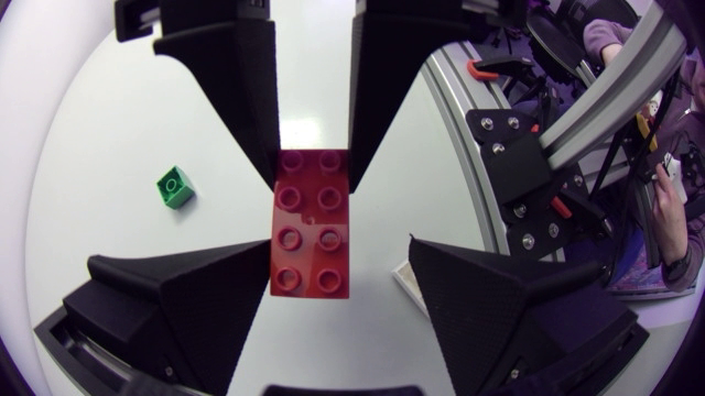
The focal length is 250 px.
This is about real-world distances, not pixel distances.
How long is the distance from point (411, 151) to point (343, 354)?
207 mm

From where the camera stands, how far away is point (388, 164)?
24.6 cm

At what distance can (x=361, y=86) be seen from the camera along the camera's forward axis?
0.072m

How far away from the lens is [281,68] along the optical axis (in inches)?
11.72

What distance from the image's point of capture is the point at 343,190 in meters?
0.101

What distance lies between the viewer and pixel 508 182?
0.176 m

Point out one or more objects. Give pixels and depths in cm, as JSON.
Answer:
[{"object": "red brick", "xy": [312, 224], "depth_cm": 9.6}]

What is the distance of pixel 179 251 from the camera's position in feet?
0.679

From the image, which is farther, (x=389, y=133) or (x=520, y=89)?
(x=520, y=89)

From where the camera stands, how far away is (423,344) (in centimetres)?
17.9

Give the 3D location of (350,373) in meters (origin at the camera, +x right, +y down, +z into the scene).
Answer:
(0.009, 0.169, 0.169)

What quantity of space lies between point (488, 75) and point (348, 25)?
223 millimetres

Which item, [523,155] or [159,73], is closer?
[523,155]

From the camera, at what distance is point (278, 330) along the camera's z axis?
184 mm

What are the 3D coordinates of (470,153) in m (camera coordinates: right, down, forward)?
(0.128, -0.025, 0.221)

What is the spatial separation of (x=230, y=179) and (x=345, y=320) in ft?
0.568

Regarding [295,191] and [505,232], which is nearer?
[295,191]

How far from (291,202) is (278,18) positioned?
387 millimetres
